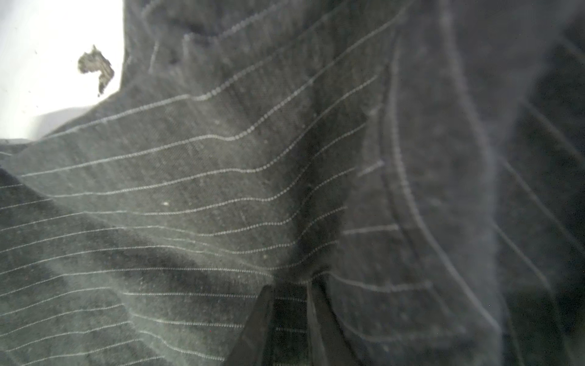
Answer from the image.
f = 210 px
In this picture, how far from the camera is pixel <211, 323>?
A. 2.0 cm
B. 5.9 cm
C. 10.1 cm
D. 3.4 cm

C. 10.1 cm

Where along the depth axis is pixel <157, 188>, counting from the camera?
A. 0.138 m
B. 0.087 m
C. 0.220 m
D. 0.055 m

B. 0.087 m

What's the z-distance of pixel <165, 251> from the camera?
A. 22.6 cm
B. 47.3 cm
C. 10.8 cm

C. 10.8 cm

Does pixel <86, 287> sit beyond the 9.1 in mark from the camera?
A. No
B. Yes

A. No

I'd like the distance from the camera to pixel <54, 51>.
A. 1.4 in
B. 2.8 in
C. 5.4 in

C. 5.4 in

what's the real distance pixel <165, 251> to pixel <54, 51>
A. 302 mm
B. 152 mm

B. 152 mm

